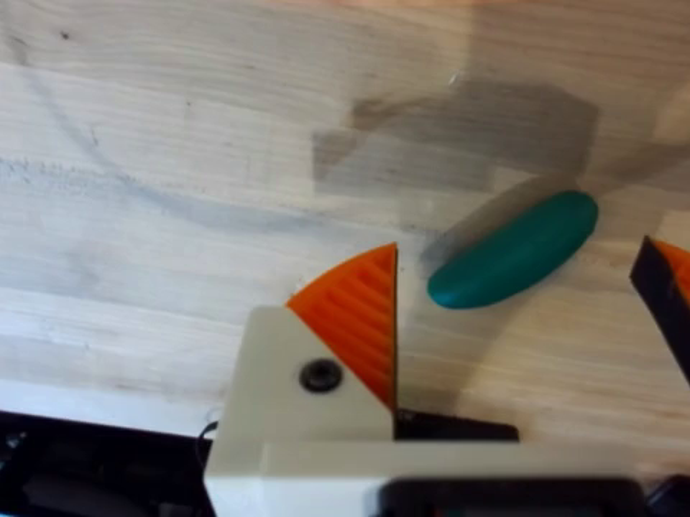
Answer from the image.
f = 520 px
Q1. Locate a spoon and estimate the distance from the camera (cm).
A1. Spoon not found.

Q2. Which is at less depth: the vegetable or the spot at <196, 231>?
A2. The vegetable.

